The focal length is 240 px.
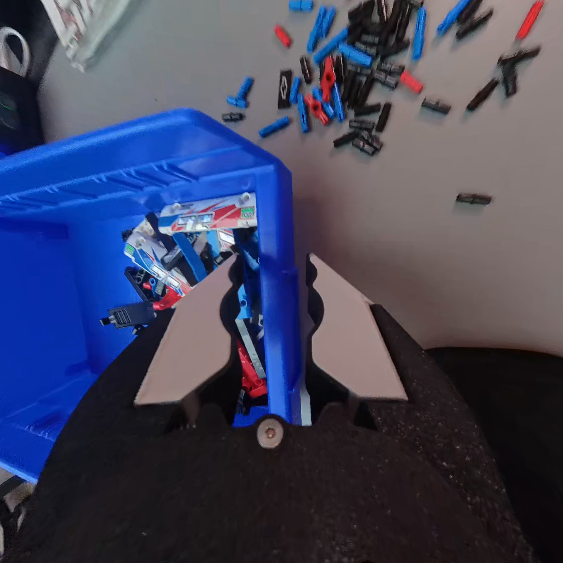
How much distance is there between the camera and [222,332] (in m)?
0.082

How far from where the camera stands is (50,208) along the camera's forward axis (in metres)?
0.201

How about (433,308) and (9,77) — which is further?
(9,77)

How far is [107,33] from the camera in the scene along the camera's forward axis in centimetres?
21.1

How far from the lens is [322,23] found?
0.155m

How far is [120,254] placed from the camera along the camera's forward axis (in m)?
0.250

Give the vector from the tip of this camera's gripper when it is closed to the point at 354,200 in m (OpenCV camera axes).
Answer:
(0.052, -0.043, 0.014)

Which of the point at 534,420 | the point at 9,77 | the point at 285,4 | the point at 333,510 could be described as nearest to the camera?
the point at 333,510

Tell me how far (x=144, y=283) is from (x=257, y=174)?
0.165m

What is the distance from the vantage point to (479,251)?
0.147 m

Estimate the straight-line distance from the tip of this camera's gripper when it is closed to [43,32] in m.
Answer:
0.354

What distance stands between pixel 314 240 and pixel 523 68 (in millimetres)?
145

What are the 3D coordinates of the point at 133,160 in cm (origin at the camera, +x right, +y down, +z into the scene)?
(-7.6, -6.2, 12.1)

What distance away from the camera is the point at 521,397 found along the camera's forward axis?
0.136 metres

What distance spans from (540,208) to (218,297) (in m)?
0.183

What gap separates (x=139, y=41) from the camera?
0.207 meters

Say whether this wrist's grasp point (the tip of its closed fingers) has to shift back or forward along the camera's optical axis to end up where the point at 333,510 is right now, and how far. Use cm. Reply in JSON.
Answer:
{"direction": "back", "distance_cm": 11.1}

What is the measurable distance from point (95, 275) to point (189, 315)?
254 mm

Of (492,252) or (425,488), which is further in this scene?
(492,252)

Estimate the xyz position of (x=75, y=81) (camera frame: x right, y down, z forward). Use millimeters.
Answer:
(-207, -201, 237)

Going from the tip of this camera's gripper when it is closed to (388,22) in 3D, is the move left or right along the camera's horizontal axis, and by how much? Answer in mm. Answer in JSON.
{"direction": "right", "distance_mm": 64}

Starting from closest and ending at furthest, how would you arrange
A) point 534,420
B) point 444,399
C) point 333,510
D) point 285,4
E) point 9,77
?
point 333,510 < point 444,399 < point 534,420 < point 285,4 < point 9,77

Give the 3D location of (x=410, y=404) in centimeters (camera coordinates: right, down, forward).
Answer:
(3.4, 3.2, 6.2)

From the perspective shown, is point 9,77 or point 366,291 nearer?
point 366,291

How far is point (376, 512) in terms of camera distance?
0.041 meters

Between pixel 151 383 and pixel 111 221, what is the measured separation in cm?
24.8

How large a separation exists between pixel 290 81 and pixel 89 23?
0.193m
